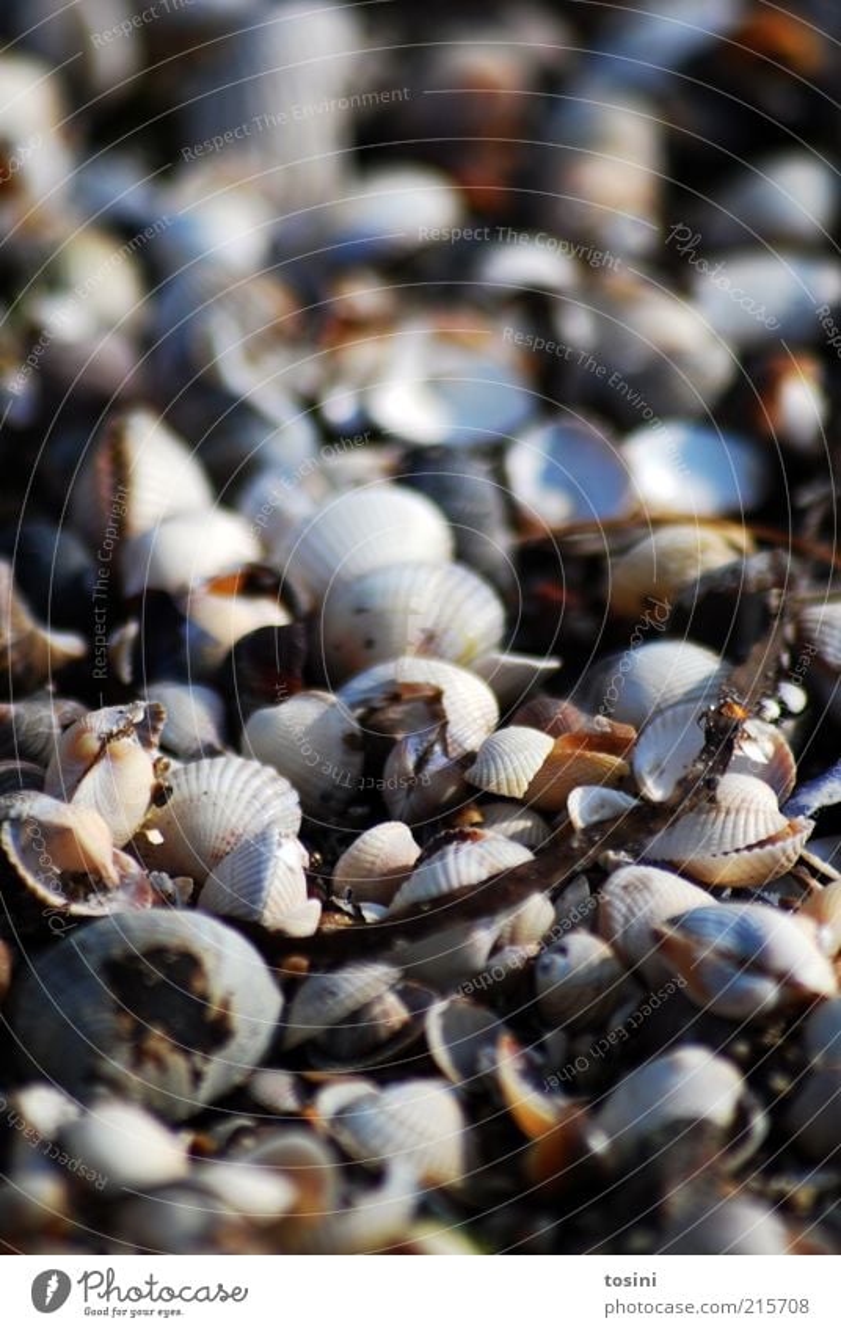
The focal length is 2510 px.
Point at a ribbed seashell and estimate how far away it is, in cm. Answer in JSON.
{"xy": [148, 1011], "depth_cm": 34.0}
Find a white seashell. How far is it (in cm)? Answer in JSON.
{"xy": [408, 617], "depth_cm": 39.8}
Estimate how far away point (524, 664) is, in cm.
39.6
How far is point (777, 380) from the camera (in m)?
0.447
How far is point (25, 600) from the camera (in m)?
0.414
